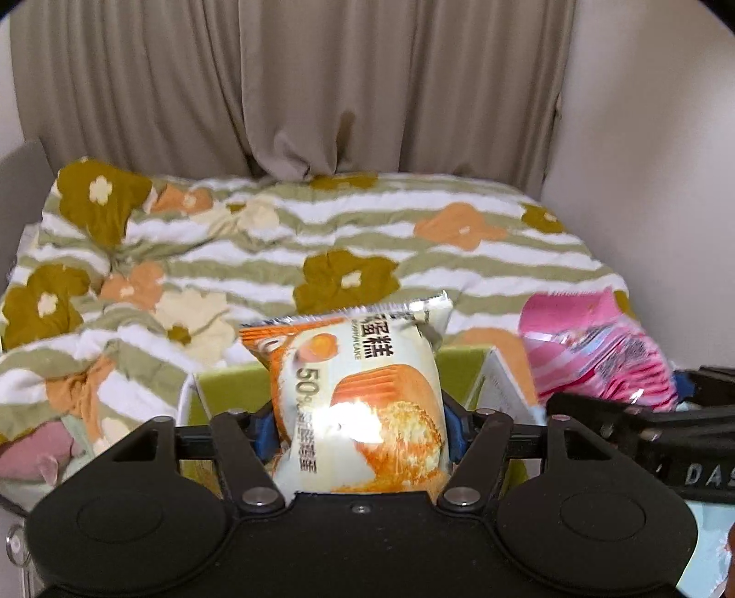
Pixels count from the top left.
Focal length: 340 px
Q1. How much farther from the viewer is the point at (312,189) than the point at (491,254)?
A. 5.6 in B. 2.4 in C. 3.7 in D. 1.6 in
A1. A. 5.6 in

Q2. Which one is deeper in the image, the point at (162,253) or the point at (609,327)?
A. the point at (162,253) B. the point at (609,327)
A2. A. the point at (162,253)

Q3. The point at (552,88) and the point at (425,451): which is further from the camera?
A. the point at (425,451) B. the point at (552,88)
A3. B. the point at (552,88)

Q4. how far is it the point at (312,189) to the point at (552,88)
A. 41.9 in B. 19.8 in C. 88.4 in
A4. A. 41.9 in

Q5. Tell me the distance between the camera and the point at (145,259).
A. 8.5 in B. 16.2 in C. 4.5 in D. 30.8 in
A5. D. 30.8 in

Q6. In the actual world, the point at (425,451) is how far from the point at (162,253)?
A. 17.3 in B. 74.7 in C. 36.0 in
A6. C. 36.0 in

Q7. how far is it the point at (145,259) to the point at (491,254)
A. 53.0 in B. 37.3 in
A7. B. 37.3 in

